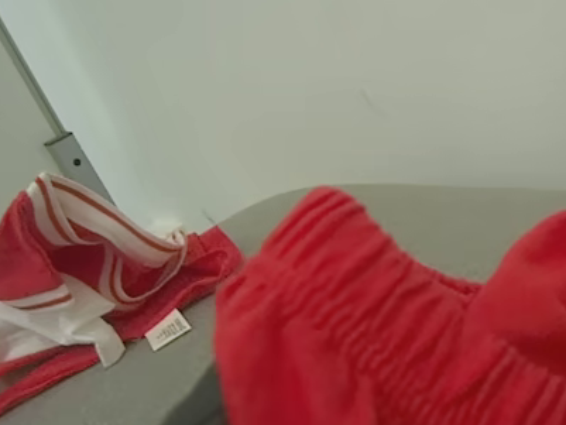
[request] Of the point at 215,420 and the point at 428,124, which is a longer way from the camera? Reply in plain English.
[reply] It would be the point at 428,124.
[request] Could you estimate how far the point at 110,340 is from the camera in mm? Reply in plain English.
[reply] The depth is 464 millimeters.
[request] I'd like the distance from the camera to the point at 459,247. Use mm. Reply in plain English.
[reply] About 403 millimeters from the camera.
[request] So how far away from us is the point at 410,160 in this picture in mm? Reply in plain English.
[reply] I'd estimate 725 millimeters.
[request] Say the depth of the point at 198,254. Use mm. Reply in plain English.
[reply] Estimated at 520 millimeters.
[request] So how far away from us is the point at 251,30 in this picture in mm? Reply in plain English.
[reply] 813 millimeters, roughly.
